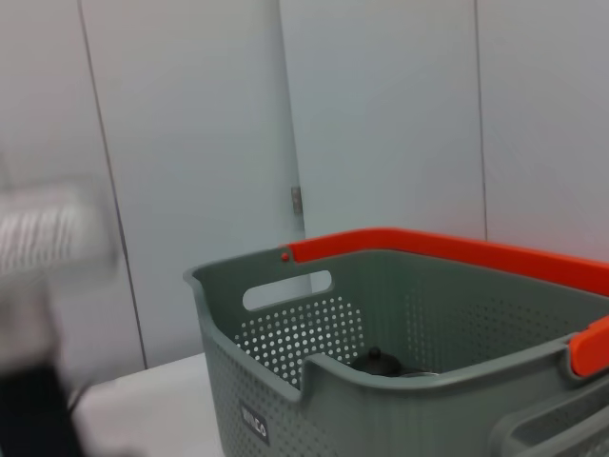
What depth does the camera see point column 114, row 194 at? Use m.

Approx. 0.772 m

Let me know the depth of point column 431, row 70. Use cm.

Approx. 57.4 cm

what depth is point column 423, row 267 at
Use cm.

Approx. 60.0 cm

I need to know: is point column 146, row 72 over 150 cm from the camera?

No

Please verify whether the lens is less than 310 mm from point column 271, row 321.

No

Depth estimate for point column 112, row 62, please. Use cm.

Approx. 73.7 cm

